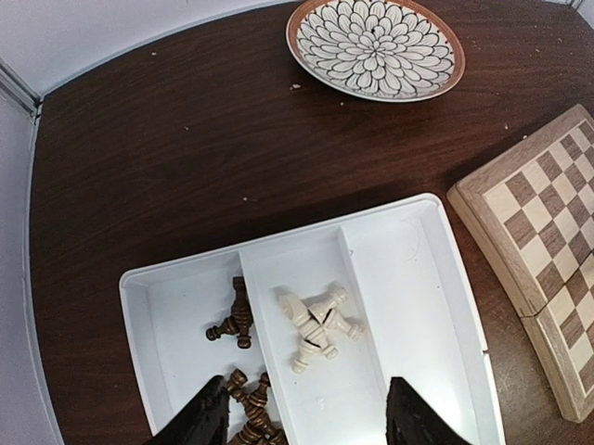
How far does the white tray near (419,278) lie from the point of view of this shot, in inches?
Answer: Its depth is about 10 inches.
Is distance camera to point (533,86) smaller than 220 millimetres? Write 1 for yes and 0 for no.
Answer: 0
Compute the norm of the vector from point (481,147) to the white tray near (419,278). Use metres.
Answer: Around 0.17 metres, point to point.
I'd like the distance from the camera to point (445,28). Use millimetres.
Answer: Depth: 308 millimetres.
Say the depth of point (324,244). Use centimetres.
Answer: Depth: 26 centimetres.
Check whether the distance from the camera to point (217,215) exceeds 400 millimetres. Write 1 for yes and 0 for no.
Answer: 0
